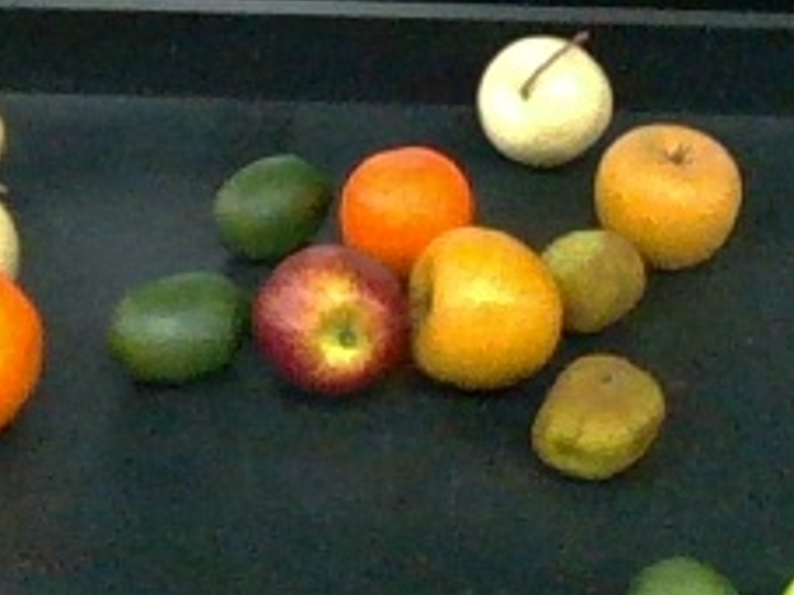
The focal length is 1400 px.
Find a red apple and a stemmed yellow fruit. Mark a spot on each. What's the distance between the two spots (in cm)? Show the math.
Red apple: pixel (330, 320), depth ≈ 72.5 cm
Stemmed yellow fruit: pixel (669, 194), depth ≈ 81.3 cm
Offset in the image plane ≈ 21.1 cm
Depth offset = 81.3 - 72.5 = 8.8 cm
Distance = sqrt(offset in the image plane^2 + depth offset^2) = sqrt(21.1^2 + 8.8^2) = 22.9 cm
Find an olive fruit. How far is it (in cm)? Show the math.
Pixel: (592, 278)
Opposite edges: (584, 231), (614, 324)
Size in pixels = sqrt((614 - 584)^2 + (324 - 231)^2) = 98 px
Real size ≈ 5.4 cm
Depth = focal length * real size / size in pixels = 1400 * 5.4 / 98 = 77.1 cm
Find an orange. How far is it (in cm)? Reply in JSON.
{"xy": [407, 208], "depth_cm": 79.0}
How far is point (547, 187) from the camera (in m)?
0.937
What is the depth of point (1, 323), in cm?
69.3
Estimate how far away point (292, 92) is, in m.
1.032
